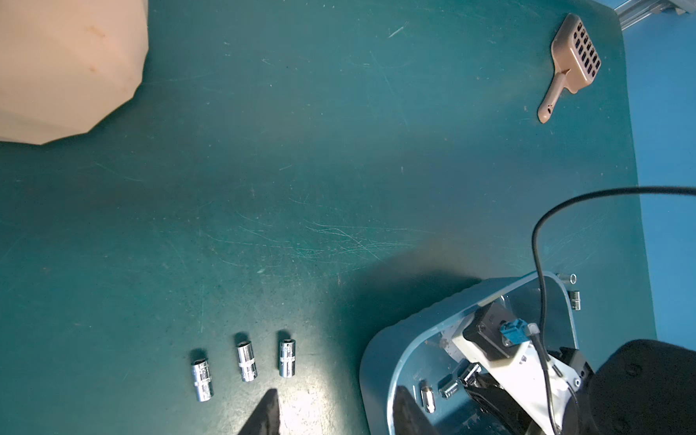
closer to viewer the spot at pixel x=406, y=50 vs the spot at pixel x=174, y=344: The spot at pixel x=174, y=344.
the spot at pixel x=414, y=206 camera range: 280mm.
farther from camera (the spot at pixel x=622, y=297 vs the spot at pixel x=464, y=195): The spot at pixel x=622, y=297.
